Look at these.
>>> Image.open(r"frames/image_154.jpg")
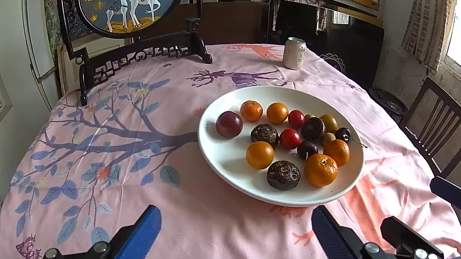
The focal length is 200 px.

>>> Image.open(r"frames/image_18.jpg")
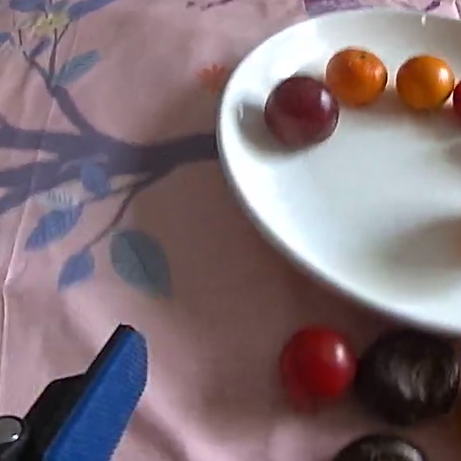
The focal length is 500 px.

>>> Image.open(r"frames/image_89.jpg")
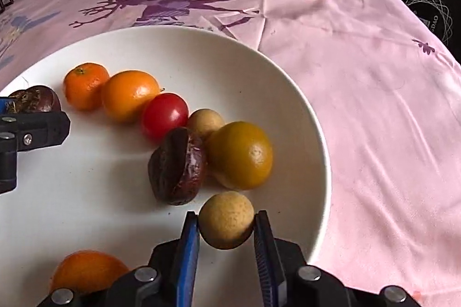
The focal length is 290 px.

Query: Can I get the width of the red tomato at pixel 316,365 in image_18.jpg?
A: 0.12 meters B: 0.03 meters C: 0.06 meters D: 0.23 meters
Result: B
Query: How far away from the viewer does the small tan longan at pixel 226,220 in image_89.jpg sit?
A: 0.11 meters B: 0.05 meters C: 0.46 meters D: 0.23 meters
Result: A
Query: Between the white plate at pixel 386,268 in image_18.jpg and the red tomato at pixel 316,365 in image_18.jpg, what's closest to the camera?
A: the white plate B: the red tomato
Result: B
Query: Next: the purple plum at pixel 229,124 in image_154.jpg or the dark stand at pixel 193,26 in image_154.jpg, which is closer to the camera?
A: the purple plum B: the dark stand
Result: A
